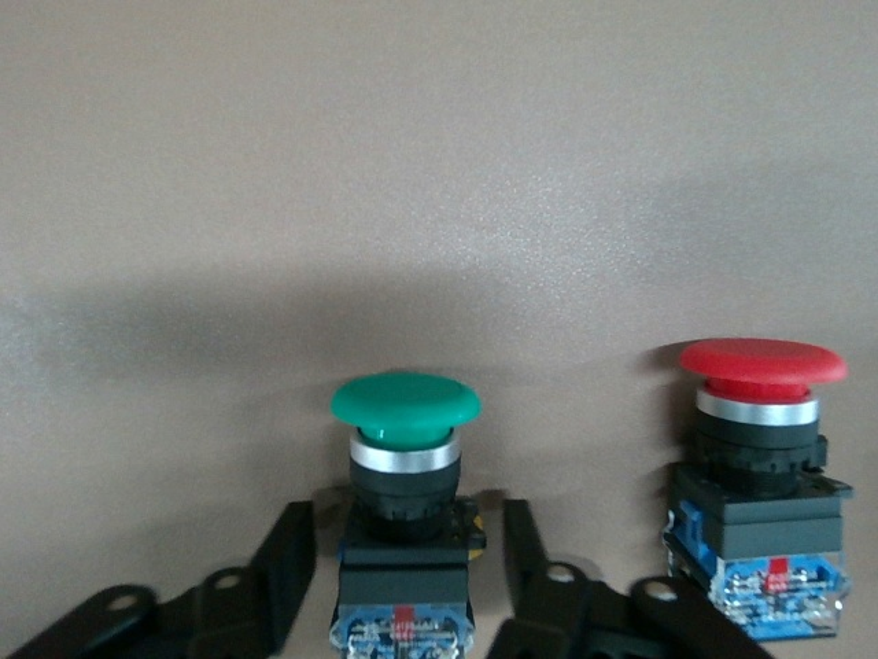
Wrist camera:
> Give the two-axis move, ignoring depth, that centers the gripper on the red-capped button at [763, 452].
Right by 9.3 cm / up by 3.2 cm.
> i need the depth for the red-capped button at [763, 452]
13.4 cm.
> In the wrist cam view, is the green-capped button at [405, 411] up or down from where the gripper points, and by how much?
Up by 4.4 cm.
